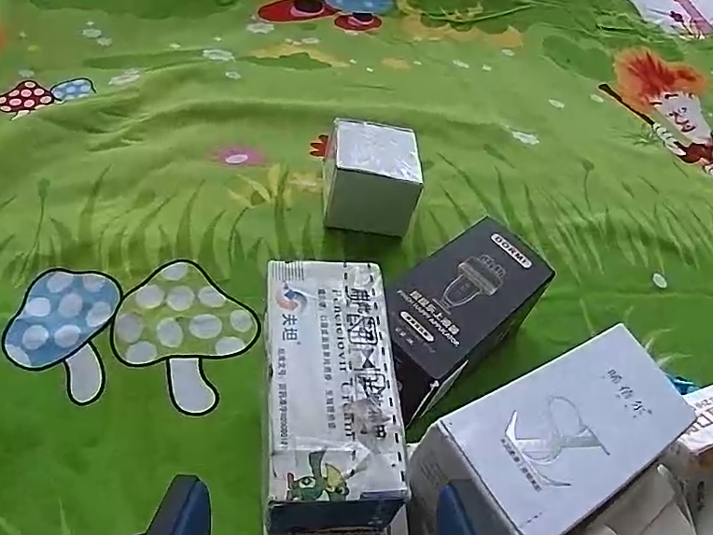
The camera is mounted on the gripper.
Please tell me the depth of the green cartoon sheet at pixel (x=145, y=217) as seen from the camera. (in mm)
That's 254 mm.
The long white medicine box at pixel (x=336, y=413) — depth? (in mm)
Maybe 141 mm.
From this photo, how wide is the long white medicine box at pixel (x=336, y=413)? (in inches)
I'd put it at 1.3 in.
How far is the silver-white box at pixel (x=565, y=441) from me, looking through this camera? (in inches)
Maybe 5.5 in.
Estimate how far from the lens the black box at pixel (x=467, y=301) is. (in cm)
Depth: 20.4 cm.
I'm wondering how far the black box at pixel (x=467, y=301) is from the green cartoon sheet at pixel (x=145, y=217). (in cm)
That's roughly 15.0 cm.
